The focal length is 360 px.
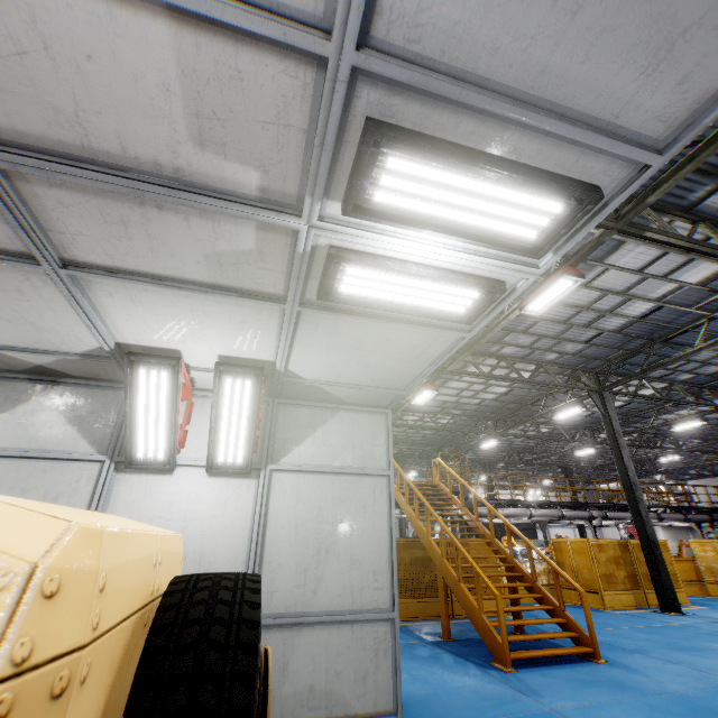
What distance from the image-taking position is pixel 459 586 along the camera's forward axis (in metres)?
8.53

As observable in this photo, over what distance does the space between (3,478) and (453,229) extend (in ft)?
19.4

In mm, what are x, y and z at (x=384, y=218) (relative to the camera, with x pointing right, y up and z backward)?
(174, 969, -2471)

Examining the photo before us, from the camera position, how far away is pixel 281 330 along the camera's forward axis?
399 centimetres

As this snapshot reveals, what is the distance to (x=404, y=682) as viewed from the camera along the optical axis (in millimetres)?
6160

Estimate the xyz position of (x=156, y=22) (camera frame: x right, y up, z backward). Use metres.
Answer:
(-0.91, 1.51, -1.62)

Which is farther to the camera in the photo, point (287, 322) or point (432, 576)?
point (432, 576)

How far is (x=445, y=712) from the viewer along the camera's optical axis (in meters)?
5.09

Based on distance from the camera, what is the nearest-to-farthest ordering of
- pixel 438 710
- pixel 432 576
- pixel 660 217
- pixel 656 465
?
pixel 438 710, pixel 660 217, pixel 432 576, pixel 656 465

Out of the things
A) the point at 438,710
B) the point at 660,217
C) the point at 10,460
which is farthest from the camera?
the point at 660,217

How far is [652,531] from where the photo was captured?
13188mm

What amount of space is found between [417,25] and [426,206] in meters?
0.94

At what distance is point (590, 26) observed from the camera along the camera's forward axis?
1622mm

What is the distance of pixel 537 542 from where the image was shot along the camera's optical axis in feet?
92.8

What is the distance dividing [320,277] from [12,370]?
193 inches

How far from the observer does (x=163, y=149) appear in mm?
2145

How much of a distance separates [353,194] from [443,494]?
43.7ft

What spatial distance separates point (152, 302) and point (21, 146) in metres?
1.57

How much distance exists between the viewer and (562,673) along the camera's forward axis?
6.61 metres

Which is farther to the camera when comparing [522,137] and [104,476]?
[104,476]

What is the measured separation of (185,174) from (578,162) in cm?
245

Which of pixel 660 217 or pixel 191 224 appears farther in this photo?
pixel 660 217

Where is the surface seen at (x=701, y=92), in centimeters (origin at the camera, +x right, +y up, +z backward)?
(178, 138, -186)
